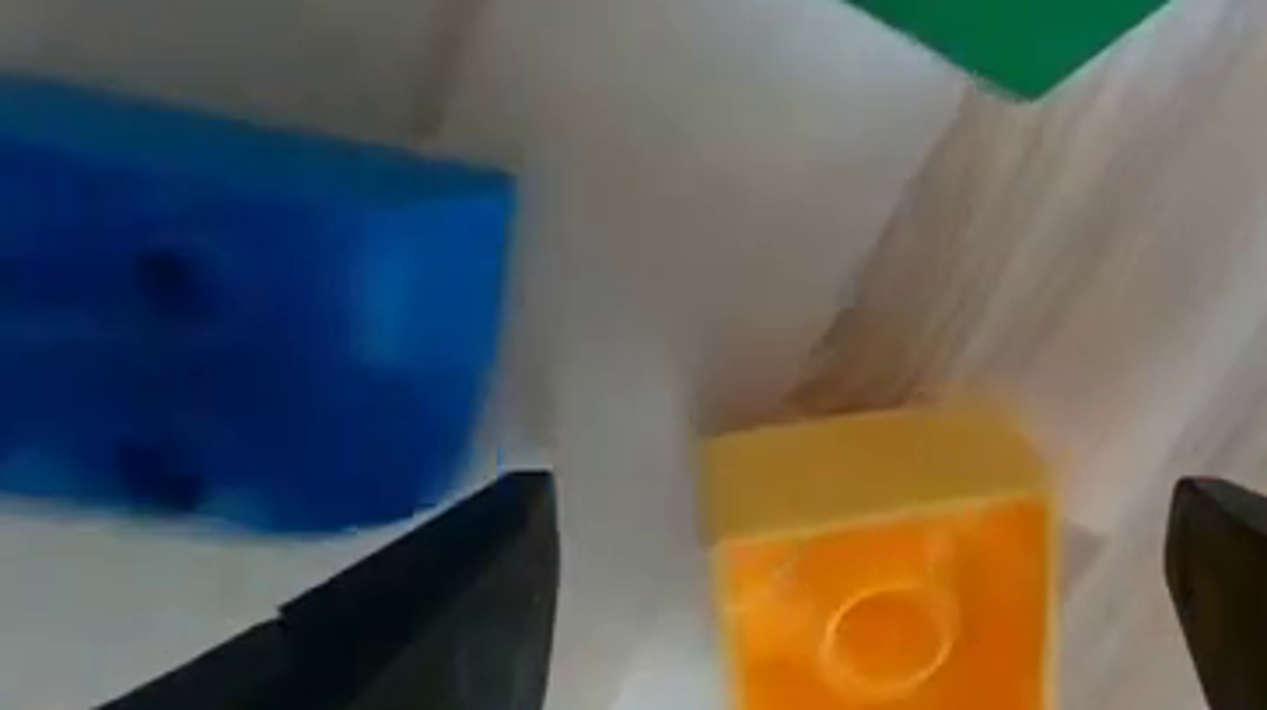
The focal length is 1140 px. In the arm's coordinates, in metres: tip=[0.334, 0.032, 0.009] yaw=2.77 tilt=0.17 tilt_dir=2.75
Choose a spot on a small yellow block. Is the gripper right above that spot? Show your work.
Small yellow block: at (873, 620)
Going straight down, the gripper lands at: (884, 521)
Offset right in the picture ~ -0.003 m
Offset up in the picture ~ -0.006 m
Picture right, in the arm's axes = (cos(yaw), sin(yaw)) = (cos(2.77), sin(2.77)) = (-0.932, 0.363)
Picture up, in the arm's axes = (-sin(yaw), cos(yaw)) = (-0.363, -0.932)
Move = offset right * picture right + offset up * picture up = -0.003 * (-0.932, 0.363) + (-0.006) * (-0.363, -0.932) = (0.005, 0.005) m
Target = tip + move = (0.334, 0.032) + (0.005, 0.005) = (0.339, 0.037) m
Length of the move = sqrt(0.005**2 + 0.005**2) = 0.007 m
Lined up (within 0.02 m)? 0.007 < 0.02, so yes
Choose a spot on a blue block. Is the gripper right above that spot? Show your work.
Blue block: at (155, 341)
Going straight down, the gripper lands at: (884, 521)
Offset right in the picture ~ -0.059 m
Offset up in the picture ~ 0.024 m
Picture right, in the arm's axes = (cos(yaw), sin(yaw)) = (cos(2.77), sin(2.77)) = (-0.932, 0.363)
Picture up, in the arm's axes = (-sin(yaw), cos(yaw)) = (-0.363, -0.932)
Move = offset right * picture right + offset up * picture up = -0.059 * (-0.932, 0.363) + 0.024 * (-0.363, -0.932) = (0.046, -0.044) m
Target = tip + move = (0.334, 0.032) + (0.046, -0.044) = (0.380, -0.012) m
Length of the move = sqrt(0.046**2 + (-0.044)**2) = 0.064 m
Lined up (within 0.02 m)? 0.064 >= 0.02, so no
